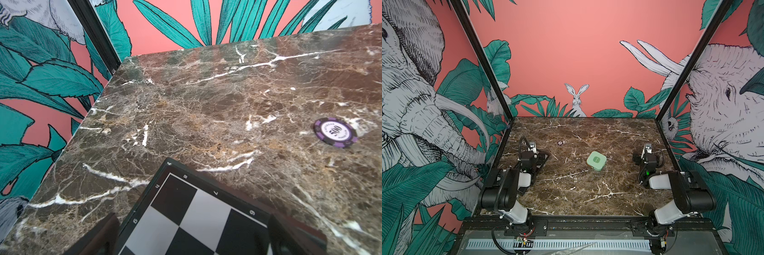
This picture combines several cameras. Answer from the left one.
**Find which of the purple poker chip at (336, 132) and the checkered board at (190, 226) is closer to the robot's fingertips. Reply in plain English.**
Relative to the fingertips, the closer of the purple poker chip at (336, 132) and the checkered board at (190, 226) is the checkered board.

